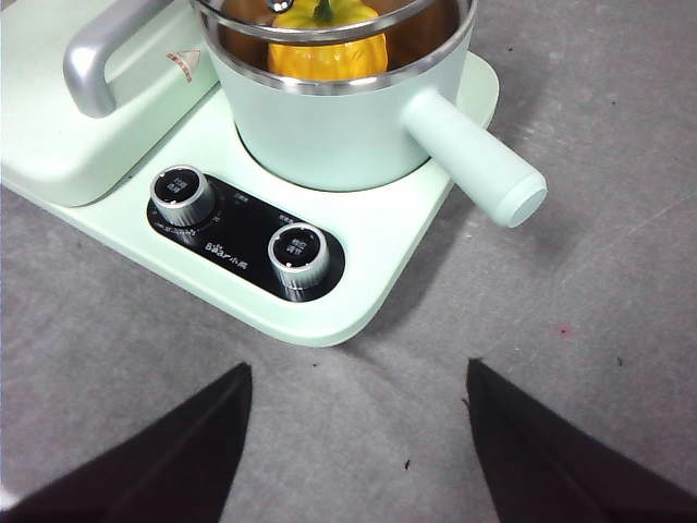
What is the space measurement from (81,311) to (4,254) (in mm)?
84

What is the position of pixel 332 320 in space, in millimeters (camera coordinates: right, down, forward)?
(-13, 34, 269)

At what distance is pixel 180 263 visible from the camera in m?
0.291

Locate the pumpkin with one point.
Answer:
(327, 50)

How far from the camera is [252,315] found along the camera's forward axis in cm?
27.4

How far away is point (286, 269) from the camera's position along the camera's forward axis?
26.6 cm

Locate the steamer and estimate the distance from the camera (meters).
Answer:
(338, 125), 0.260 meters

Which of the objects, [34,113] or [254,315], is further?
[34,113]

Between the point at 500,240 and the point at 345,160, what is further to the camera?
the point at 500,240

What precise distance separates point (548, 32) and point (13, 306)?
0.502m

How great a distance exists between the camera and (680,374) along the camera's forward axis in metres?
0.306

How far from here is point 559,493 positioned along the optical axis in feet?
0.248

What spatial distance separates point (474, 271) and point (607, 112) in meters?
0.196

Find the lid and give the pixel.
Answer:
(442,14)

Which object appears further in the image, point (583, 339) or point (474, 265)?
point (474, 265)

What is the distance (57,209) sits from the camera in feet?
1.032

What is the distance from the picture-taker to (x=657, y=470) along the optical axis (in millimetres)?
279

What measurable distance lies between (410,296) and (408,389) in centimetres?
6.4

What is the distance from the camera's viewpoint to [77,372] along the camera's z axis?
31.8 cm

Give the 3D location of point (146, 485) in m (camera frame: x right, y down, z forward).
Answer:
(-0.031, 0.034, 0.074)
